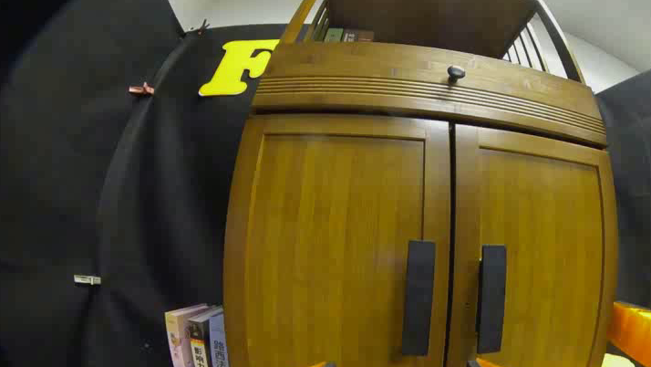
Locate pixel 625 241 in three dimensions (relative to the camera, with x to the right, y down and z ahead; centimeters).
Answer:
(109.7, 19.9, 63.3)

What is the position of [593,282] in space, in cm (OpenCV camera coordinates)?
(36.1, 14.5, 25.1)

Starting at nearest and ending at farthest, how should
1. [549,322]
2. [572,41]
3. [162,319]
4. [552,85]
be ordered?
[549,322] < [552,85] < [162,319] < [572,41]

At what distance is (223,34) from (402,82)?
1069 mm

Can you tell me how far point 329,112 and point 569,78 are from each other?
485mm

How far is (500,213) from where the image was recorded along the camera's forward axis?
31.2cm

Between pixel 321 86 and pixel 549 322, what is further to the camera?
pixel 321 86

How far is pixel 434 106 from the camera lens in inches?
14.44

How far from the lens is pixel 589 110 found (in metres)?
0.33

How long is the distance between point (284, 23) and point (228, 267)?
1.19 m

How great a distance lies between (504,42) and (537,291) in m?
0.86

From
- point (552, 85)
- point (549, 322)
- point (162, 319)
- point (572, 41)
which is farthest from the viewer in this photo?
point (572, 41)

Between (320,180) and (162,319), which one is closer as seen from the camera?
(320,180)

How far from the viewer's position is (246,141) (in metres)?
0.39

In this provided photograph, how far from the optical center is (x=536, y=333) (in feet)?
0.83

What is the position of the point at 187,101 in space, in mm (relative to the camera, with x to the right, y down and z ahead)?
(-514, -343, 941)

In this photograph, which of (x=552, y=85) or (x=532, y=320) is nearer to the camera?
(x=532, y=320)

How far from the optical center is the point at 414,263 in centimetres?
28.3

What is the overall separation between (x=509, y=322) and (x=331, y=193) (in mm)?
295

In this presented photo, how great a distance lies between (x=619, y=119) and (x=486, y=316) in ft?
4.28

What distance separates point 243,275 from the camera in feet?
1.11

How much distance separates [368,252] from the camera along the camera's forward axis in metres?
0.33

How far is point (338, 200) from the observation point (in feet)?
1.16
